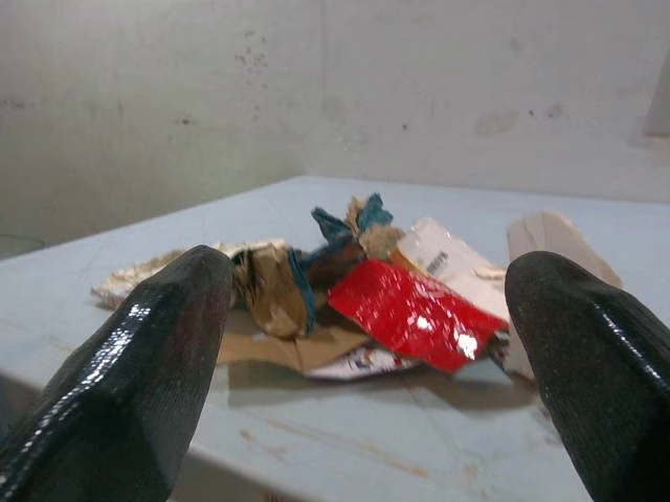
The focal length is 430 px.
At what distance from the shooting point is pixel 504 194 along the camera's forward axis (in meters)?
0.86

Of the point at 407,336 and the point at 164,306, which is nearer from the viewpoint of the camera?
the point at 164,306

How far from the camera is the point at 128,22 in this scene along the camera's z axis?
1031mm

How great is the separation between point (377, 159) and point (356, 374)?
2.385 ft

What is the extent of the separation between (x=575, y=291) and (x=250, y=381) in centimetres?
22.0

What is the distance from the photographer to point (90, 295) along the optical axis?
0.36 meters

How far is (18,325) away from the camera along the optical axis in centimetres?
31.3

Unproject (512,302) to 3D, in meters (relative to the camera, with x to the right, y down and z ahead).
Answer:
(0.042, 0.013, 0.101)

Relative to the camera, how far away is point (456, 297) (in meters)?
0.28

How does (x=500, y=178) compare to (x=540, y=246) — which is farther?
(x=500, y=178)

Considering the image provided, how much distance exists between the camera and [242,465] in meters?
0.20

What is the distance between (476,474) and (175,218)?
0.54 m

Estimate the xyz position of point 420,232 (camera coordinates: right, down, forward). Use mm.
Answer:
(79, -13, 398)

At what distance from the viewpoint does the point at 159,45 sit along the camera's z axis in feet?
3.34

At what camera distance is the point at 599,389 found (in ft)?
0.23

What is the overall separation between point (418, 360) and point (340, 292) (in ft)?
0.24

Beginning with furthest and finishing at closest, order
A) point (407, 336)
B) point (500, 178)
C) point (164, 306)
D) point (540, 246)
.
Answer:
point (500, 178) > point (407, 336) > point (540, 246) > point (164, 306)
